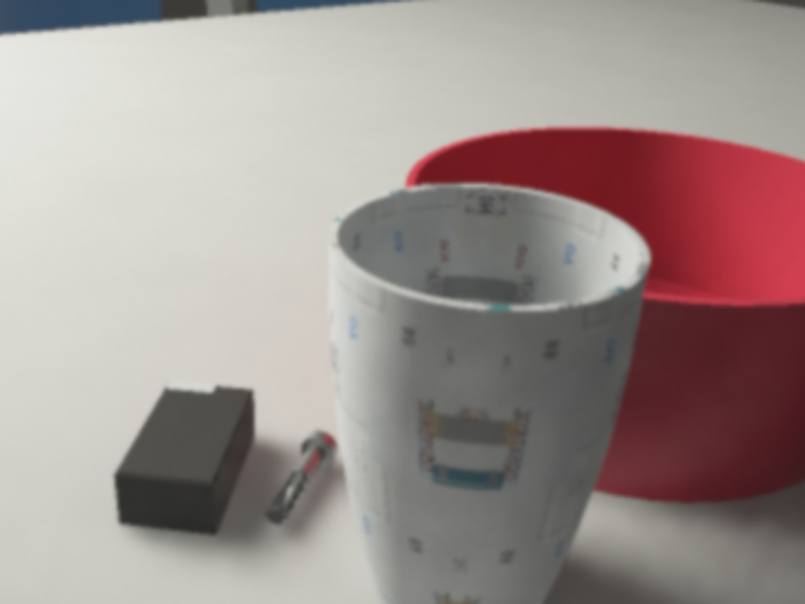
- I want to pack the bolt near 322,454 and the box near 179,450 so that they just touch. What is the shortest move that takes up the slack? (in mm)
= 13
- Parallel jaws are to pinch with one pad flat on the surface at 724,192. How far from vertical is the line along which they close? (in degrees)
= 85
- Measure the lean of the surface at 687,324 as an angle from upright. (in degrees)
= 2
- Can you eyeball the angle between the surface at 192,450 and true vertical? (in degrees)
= 90
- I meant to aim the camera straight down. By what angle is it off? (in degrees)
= 63
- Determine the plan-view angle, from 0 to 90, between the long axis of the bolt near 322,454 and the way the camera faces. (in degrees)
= 16
